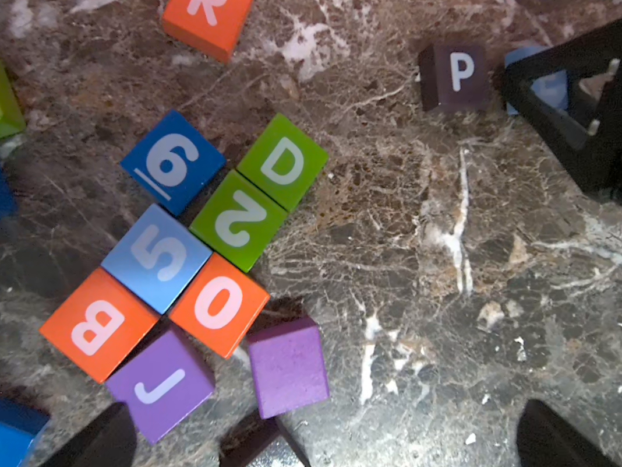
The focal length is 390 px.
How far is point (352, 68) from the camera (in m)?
0.20
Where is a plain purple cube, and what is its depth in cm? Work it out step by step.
Pixel: (285, 349)
Edge pixels: (252, 375), (324, 360)
Size in pixels = √((324 − 252)² + (375 − 360)²) = 74 px
Real size ≈ 3.0 cm
Distance from the camera = focal length × real size / size in pixels = 390 × 3.0 / 74 = 15.8 cm
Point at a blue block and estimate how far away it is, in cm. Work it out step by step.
Pixel: (172, 162)
Edge pixels: (146, 136), (201, 188)
Size in pixels = √((201 − 146)² + (188 − 136)²) = 76 px
Real size ≈ 2.9 cm
Distance from the camera = focal length × real size / size in pixels = 390 × 2.9 / 76 = 14.9 cm
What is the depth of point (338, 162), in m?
0.19
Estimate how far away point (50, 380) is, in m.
0.16
